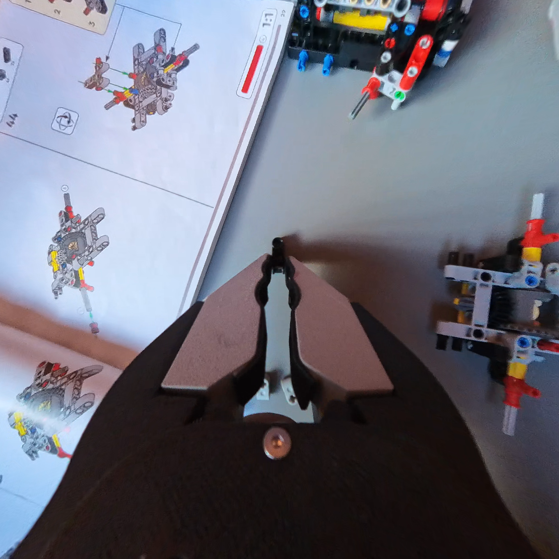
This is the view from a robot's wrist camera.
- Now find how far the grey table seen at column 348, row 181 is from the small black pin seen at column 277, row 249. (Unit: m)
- That's roughly 0.064 metres.
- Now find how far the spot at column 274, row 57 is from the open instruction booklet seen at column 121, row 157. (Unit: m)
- That's roughly 0.119 metres.
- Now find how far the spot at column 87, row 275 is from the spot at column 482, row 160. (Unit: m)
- That's roughly 0.266 metres.
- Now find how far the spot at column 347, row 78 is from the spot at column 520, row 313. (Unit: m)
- That's roughly 0.173 metres.
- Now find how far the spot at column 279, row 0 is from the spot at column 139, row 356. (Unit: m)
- That's roughly 0.214 metres.
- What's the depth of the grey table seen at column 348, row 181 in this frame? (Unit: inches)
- Its depth is about 6.0 inches.
